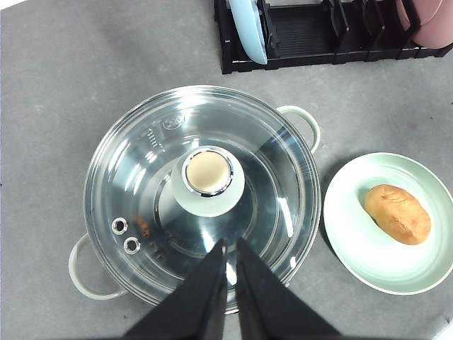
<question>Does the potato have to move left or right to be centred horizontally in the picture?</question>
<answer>Left</answer>
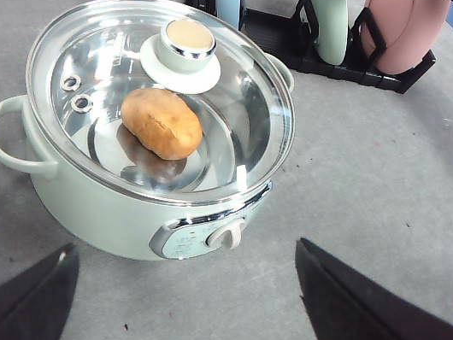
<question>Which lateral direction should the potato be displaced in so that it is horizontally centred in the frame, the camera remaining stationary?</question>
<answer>Right</answer>
